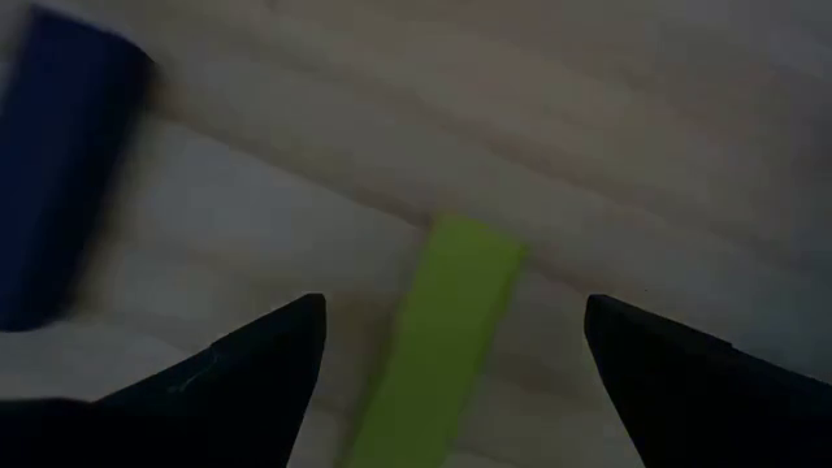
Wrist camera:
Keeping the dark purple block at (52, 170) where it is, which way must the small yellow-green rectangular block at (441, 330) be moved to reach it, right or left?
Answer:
Left.
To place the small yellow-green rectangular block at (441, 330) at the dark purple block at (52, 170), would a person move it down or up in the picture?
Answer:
Up.
